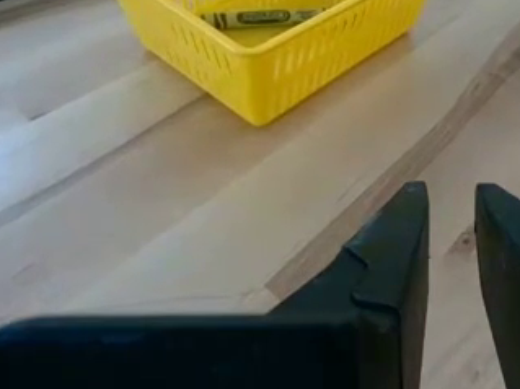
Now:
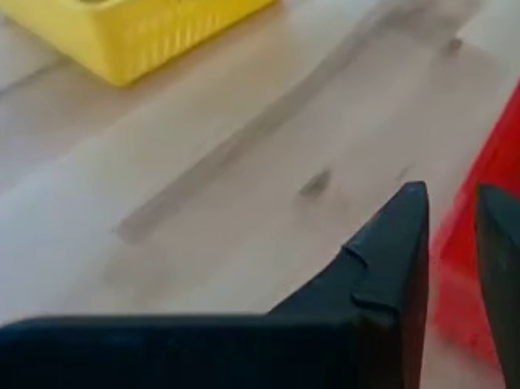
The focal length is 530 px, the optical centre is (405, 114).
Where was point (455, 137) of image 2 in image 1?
out of view
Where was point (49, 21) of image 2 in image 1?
[197, 60]
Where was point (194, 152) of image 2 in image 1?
[338, 200]
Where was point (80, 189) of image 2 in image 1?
[228, 239]
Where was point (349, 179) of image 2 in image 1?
hidden
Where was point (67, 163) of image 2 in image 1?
[214, 209]
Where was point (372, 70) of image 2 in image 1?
[510, 111]
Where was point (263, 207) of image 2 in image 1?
hidden
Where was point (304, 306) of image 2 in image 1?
on the gripper
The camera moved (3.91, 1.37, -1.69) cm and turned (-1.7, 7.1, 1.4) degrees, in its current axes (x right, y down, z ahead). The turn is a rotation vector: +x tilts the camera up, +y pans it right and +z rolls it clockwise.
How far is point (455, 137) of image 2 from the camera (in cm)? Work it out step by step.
Match in image 1: out of view, so can't triangulate
Depth by eye ≈ 27.9 cm
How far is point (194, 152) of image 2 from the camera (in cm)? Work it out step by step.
Match in image 1: (338, 200)
Lens distortion: small
Without the rotation = (338, 200) rotated by (1.7, -7.1, -1.4) degrees = (272, 188)
Parallax in x = 272 - 194 = 78 px
Pixels from centre = 272 - 405 = -133 px
Depth = (focal length × move right - pixels from centre × move ahead) / parallax = (530 × 3.91 - (-133) × (-1.69)) / 78 = (2072.3 - 224.77) / 78 = 1847.53 / 78 = 23.7 cm
